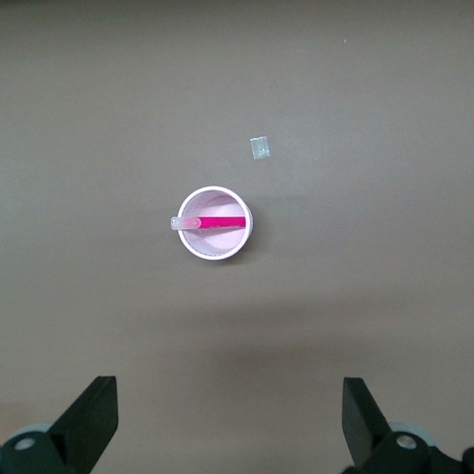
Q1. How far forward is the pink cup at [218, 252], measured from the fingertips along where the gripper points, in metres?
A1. about 0.347 metres

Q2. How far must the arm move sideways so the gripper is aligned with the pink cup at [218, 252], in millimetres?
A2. 40 millimetres left

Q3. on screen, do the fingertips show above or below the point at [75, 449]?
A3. above

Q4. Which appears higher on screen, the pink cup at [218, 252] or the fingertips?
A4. the pink cup at [218, 252]

